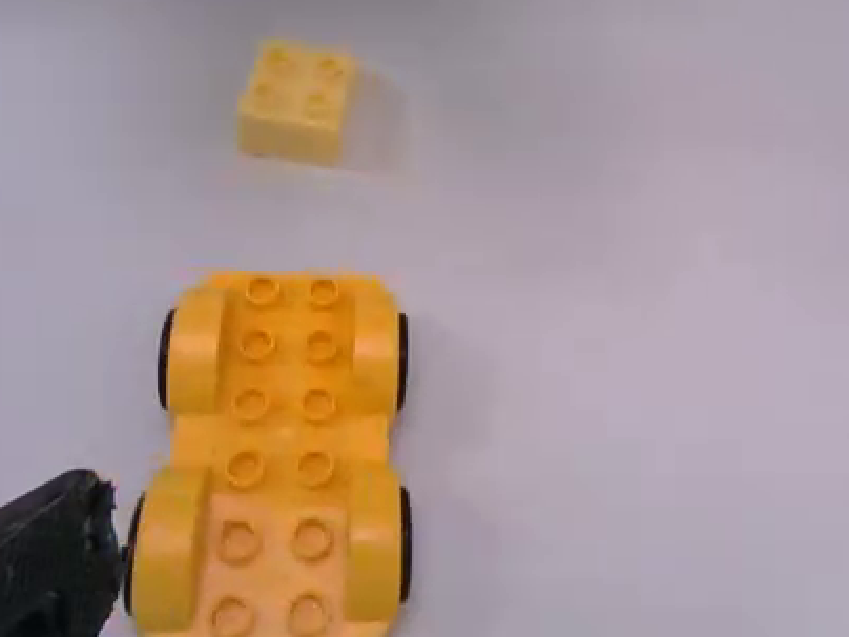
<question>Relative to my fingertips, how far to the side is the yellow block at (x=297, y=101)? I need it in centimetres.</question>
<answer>left: 7.0</answer>
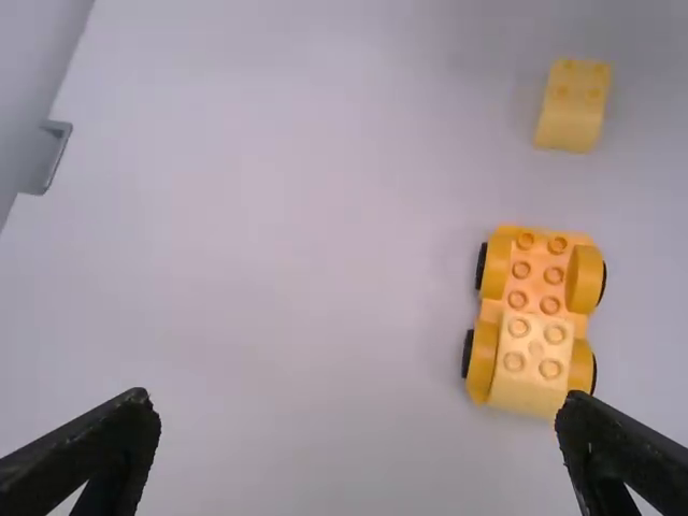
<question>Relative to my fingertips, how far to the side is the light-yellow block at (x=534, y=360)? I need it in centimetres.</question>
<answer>right: 8.3</answer>
